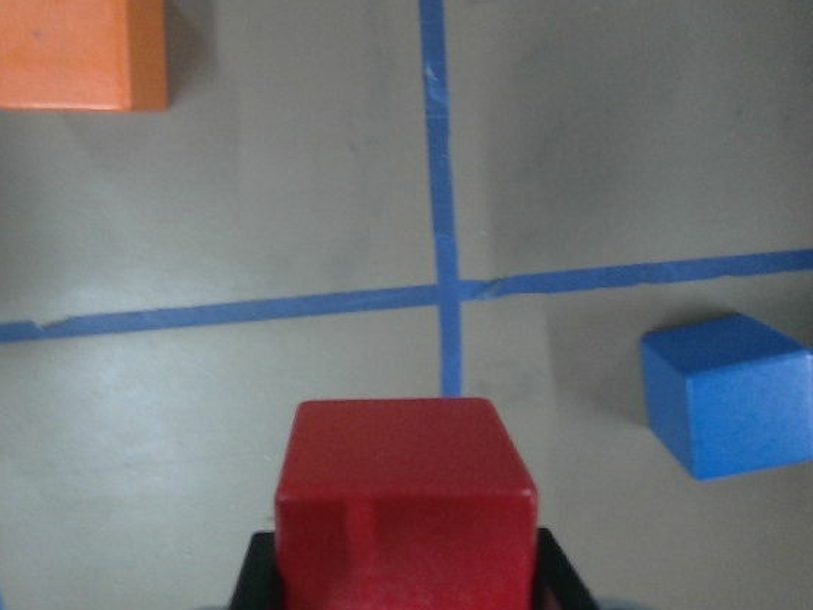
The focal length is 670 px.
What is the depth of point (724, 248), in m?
0.299
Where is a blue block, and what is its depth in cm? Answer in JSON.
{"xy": [727, 381], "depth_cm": 26.4}
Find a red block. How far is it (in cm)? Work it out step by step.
Pixel: (406, 501)
Opposite edges: (276, 535), (534, 535)
Apparent size = 534 − 276 = 258 px
True size ≈ 4.9 cm
Depth = focal length × true size / apparent size = 670 × 4.9 / 258 = 12.7 cm
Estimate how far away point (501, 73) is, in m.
0.279
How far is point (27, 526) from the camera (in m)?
0.344
